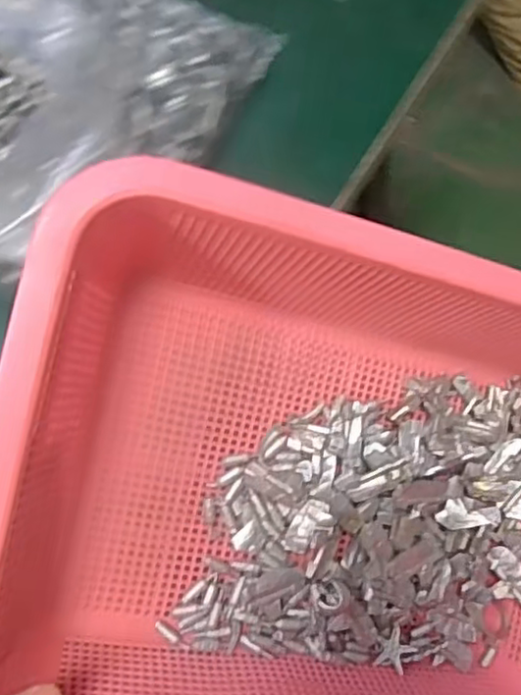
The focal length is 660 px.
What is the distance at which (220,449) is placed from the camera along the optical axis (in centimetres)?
31.3

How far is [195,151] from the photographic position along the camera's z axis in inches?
18.25

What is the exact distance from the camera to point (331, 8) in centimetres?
54.4

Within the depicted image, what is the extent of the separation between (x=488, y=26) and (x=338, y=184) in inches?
43.16

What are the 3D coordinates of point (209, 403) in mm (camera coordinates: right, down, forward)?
(-23, 28, 312)

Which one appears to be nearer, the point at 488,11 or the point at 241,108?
the point at 241,108

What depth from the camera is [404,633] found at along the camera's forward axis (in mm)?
331

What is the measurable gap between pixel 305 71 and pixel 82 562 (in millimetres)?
398

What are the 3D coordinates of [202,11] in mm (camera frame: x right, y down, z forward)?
(-38, -231, 482)

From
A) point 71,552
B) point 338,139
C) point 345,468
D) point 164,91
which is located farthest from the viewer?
point 338,139

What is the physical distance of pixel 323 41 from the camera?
0.530 metres

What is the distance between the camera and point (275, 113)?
50.4 centimetres

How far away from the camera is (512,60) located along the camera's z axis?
1382 mm

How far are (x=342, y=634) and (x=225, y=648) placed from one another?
6.1 centimetres

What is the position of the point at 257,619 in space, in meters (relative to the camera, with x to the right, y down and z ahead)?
(-0.001, 0.131, 0.305)

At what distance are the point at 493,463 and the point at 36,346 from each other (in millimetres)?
236

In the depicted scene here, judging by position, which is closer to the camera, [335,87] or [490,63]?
[335,87]

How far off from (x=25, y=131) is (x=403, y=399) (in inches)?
11.55

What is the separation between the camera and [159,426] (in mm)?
305

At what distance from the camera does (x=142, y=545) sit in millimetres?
304

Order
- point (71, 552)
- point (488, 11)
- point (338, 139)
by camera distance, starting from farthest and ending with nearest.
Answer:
point (488, 11) > point (338, 139) > point (71, 552)

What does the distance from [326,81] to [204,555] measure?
1.208 ft

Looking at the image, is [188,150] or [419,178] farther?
[419,178]
